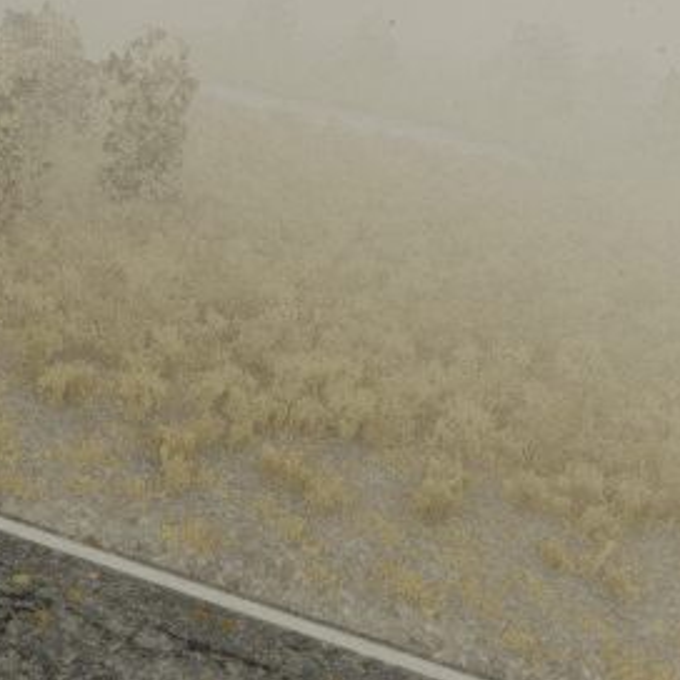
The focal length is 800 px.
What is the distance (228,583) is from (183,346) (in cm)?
411

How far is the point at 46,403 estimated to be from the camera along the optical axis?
28.4 ft

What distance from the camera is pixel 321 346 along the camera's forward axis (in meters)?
11.6

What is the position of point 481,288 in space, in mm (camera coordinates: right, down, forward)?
(2307, -850, 14657)

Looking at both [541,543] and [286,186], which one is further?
[286,186]

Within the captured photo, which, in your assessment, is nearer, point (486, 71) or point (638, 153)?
point (638, 153)

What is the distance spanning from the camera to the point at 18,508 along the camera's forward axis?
7.00 meters

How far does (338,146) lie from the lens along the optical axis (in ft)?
70.1

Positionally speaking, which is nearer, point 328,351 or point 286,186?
point 328,351

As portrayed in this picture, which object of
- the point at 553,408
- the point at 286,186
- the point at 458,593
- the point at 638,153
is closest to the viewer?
the point at 458,593

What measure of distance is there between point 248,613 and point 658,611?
4.02m

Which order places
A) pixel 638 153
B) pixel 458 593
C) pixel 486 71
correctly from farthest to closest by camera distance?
1. pixel 486 71
2. pixel 638 153
3. pixel 458 593

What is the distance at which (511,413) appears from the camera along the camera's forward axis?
10.5m

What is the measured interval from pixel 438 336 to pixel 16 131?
289 inches

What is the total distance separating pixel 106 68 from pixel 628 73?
26.0 metres

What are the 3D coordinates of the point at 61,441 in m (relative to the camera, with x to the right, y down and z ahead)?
(-2.94, 1.07, 8.02)

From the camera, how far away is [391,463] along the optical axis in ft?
30.4

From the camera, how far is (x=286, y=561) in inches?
290

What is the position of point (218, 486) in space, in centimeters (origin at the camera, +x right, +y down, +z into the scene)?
(-127, 152, 812)

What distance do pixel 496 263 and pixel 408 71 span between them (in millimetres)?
23054

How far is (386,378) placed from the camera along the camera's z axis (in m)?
10.6

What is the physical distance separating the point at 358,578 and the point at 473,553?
51.7 inches
